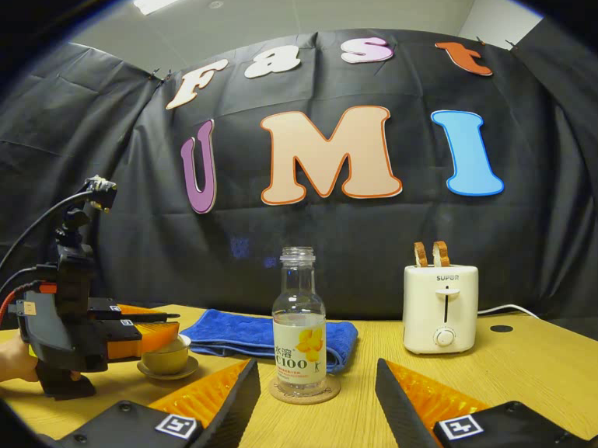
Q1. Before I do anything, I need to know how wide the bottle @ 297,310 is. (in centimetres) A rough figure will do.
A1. 6 centimetres

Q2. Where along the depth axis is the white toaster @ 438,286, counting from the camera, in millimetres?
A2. 359 millimetres

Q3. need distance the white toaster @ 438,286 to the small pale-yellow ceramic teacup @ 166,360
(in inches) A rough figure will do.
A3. 16 inches

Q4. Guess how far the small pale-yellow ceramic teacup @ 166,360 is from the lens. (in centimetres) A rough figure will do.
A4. 26 centimetres

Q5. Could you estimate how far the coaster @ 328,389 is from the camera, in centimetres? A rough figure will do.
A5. 28 centimetres

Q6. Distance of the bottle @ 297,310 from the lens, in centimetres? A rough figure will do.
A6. 26 centimetres

